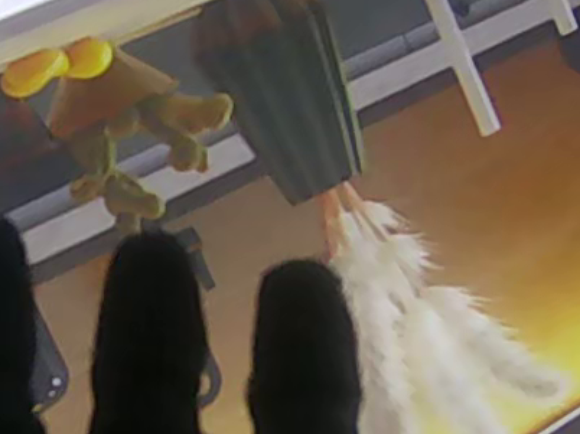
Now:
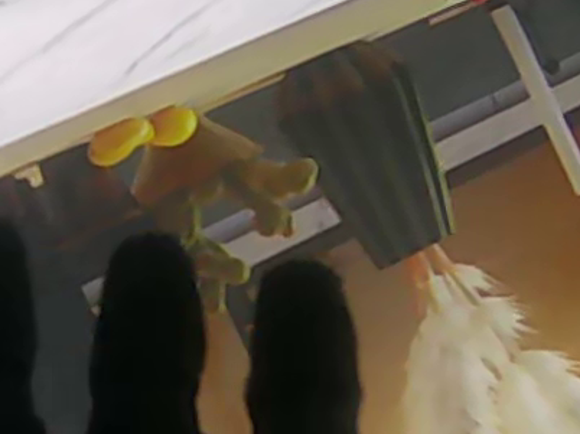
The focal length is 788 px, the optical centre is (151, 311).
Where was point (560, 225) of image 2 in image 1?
[464, 164]
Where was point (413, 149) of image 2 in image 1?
[328, 88]
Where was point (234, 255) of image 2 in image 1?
[149, 190]
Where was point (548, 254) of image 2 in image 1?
[456, 194]
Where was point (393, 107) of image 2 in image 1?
[308, 45]
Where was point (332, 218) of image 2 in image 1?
[247, 154]
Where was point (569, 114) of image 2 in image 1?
[477, 57]
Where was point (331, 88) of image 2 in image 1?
[248, 24]
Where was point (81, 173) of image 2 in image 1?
out of view
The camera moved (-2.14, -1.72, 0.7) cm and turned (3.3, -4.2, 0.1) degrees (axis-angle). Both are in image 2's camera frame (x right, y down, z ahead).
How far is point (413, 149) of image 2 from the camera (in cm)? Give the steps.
Match in image 1: (328, 88)
Lens distortion: small
Without the rotation = (328, 88) rotated by (-3.3, 4.2, -0.1) degrees = (386, 132)
Disparity in x = 386 - 413 = -27 px
Pixels from centre = 386 - 151 = 235 px
Depth = (focal length · move right - pixels from centre · move ahead) / disparity = (788 · (-2.14) - 235 · 0.7) / (-27) = (-1686.32 - 164.5) / (-27) = -1850.82 / (-27) = 68.5 cm
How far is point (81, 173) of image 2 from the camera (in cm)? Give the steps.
Match in image 1: out of view, so can't triangulate
Depth ≈ 63.7 cm
